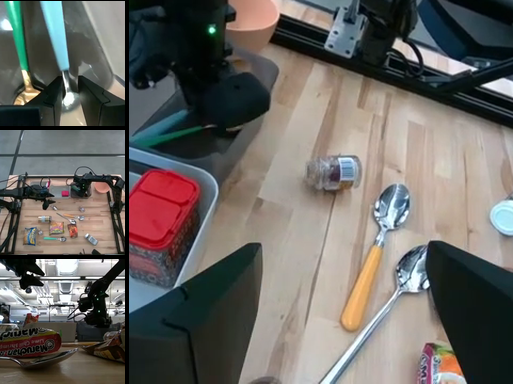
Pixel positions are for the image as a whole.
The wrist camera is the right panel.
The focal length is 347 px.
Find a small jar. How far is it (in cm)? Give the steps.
Location: (332, 170)
Endpoints: (306, 173), (359, 173)
Span in pixels = 359 - 306 = 53 px
Real span ~ 6.3 cm
Depth = focal length * real span / span in pixels = 347 * 6.3 / 53 = 41.2 cm
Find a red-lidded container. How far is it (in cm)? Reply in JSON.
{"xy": [154, 223], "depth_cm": 25.1}
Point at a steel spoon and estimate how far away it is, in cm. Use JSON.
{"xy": [401, 277], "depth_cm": 36.2}
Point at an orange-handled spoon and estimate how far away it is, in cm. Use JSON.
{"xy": [370, 271], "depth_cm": 36.1}
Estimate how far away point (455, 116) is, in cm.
60.1
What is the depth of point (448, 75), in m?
0.630
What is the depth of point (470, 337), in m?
0.082
